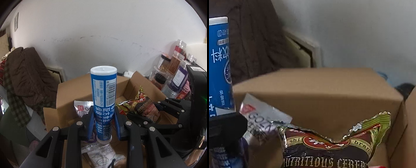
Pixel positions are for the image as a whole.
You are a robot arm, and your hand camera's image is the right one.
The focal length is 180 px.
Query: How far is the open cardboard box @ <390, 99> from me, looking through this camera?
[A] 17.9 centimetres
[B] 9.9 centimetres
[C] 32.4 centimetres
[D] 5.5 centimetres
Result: [A] 17.9 centimetres
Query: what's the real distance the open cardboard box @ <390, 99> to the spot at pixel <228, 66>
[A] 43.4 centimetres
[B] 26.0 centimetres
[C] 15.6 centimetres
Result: [C] 15.6 centimetres
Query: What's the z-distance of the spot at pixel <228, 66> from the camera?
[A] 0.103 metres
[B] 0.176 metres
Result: [A] 0.103 metres
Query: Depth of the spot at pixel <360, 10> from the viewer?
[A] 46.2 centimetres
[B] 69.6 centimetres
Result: [A] 46.2 centimetres
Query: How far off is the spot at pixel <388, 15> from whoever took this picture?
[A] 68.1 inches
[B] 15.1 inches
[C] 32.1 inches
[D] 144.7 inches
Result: [B] 15.1 inches
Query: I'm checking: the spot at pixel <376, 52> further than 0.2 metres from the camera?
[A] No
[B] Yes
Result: [B] Yes
